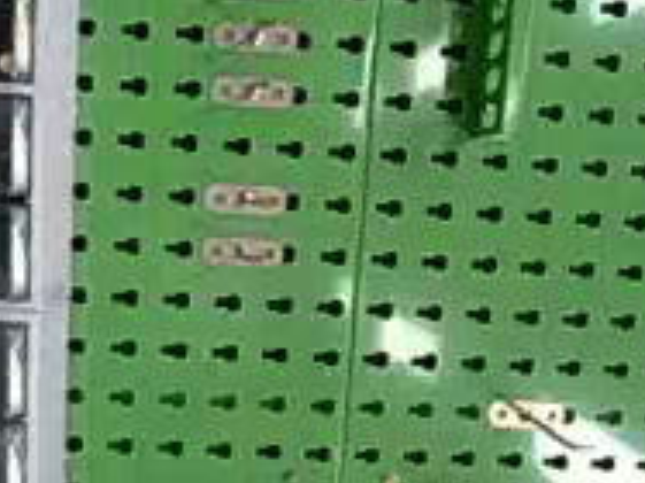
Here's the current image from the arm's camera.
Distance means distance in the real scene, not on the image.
The spot at pixel (163, 129) lies at a distance from the spot at pixel (377, 91) of about 20.0 centimeters.
The image puts the spot at pixel (408, 239) at a depth of 73.2 centimeters.
Looking through the camera, the spot at pixel (391, 87) is about 71.5 centimeters away.
The image puts the spot at pixel (377, 91) at a depth of 71.3 centimeters.
The camera sees the spot at pixel (519, 129) at a depth of 74.0 centimeters.
The distance of the spot at pixel (367, 87) from the spot at pixel (519, 129) is about 14.9 centimeters.
The direct distance between the spot at pixel (391, 87) and the spot at pixel (408, 239) works out to 14.2 centimeters.
